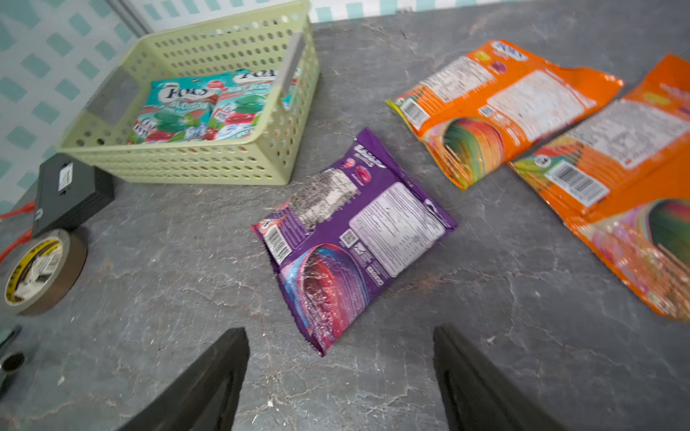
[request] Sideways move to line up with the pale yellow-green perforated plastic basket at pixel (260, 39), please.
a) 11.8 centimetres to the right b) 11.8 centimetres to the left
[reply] b)
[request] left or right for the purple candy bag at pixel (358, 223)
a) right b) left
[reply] a)
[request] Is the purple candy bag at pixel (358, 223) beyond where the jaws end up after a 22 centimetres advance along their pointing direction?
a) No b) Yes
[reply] a)
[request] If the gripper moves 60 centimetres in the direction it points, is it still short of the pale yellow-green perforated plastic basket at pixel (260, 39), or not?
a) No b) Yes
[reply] a)
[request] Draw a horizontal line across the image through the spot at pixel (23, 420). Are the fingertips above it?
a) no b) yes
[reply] b)
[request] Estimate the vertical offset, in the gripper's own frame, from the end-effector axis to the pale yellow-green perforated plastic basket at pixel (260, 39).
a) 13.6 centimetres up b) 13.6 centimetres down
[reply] a)
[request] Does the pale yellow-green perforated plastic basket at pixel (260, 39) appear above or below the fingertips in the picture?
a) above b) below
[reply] a)
